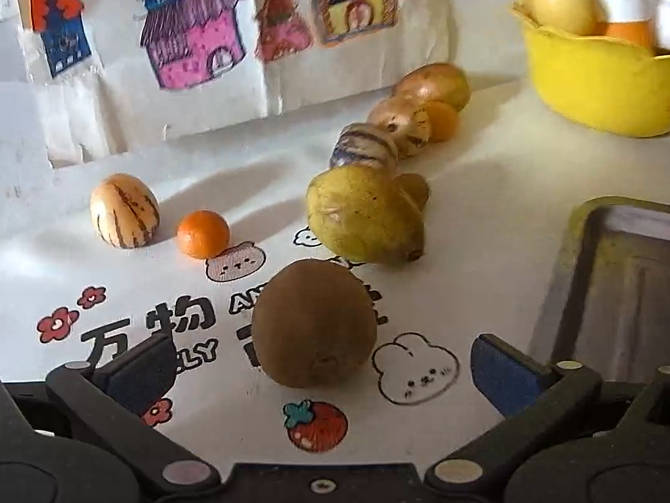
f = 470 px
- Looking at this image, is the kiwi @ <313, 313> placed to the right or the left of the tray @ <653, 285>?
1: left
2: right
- 1: left
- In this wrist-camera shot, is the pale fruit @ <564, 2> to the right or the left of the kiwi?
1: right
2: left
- 1: right
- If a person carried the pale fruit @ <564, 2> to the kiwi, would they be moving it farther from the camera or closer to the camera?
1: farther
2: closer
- 2: closer
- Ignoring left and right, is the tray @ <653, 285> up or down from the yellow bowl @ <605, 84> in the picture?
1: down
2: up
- 1: down
